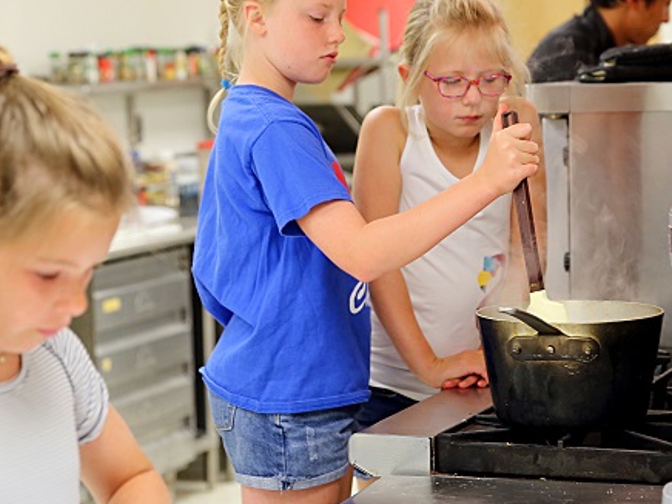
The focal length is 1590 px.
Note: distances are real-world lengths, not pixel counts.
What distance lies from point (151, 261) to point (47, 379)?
11.7 feet

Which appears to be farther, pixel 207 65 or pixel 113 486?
pixel 207 65

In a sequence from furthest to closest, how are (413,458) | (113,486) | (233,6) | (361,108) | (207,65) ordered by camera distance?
(361,108) → (207,65) → (233,6) → (413,458) → (113,486)

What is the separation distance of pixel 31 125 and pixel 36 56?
13.8ft

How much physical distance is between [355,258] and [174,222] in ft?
10.8

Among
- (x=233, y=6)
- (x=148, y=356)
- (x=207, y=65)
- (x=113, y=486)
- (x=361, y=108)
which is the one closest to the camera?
(x=113, y=486)

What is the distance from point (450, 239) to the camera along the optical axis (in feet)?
8.00

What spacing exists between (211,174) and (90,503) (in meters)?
2.62

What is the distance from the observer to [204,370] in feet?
7.41

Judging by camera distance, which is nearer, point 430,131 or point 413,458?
point 413,458

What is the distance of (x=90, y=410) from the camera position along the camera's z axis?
4.87 feet

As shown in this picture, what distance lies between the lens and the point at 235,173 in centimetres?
216

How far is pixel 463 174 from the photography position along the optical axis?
242 cm

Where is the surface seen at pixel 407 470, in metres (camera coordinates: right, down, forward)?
(0.08, 0.26, 1.86)

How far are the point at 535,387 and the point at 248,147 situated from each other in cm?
56

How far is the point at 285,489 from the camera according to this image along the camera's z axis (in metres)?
2.17

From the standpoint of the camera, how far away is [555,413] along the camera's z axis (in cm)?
179

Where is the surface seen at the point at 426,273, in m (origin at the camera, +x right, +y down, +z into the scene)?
(0.14, 0.03, 2.44)

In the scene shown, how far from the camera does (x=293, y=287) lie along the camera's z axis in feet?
7.07

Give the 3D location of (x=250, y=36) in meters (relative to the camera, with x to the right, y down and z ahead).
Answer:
(-0.12, -0.30, 2.19)

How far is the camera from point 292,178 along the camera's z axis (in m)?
2.08

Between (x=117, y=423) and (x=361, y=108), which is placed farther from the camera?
(x=361, y=108)

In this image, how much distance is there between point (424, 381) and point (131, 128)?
3755 mm
